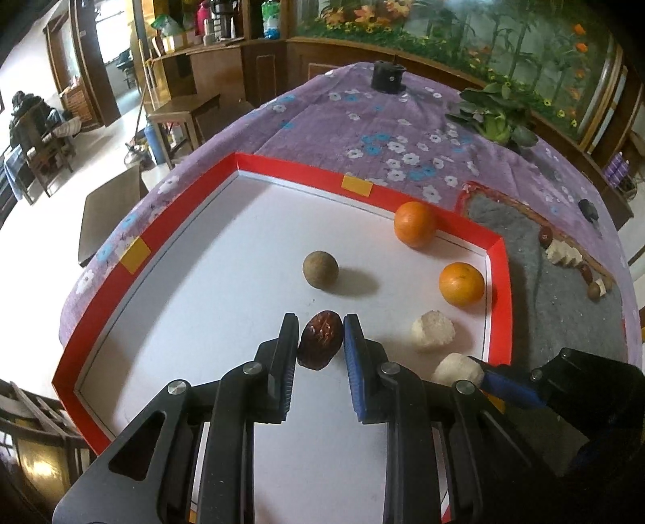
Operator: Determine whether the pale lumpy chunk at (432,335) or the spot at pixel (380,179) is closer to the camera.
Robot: The pale lumpy chunk at (432,335)
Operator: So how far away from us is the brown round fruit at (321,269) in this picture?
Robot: 150 millimetres
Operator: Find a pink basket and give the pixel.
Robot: I can't tell, because I don't see any pink basket.
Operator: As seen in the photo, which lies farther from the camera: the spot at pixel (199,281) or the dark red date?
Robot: The spot at pixel (199,281)
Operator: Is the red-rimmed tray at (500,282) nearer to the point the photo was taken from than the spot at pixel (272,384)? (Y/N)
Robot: N
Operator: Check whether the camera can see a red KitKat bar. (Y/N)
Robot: N
